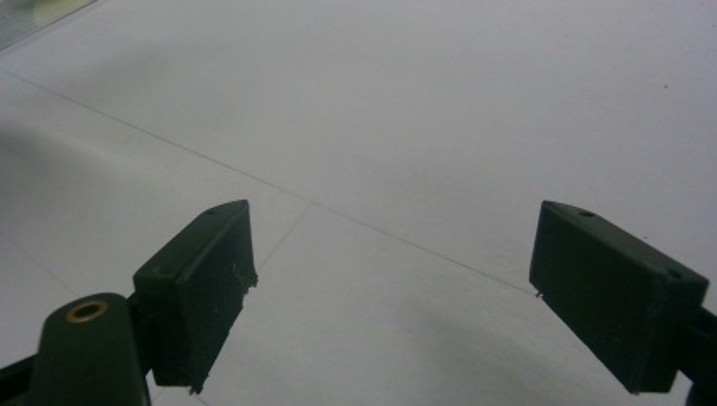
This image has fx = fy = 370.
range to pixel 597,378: 12 cm
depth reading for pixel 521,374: 12 cm
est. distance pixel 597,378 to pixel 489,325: 4 cm
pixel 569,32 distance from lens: 25 cm
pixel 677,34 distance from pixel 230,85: 30 cm
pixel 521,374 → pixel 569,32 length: 23 cm
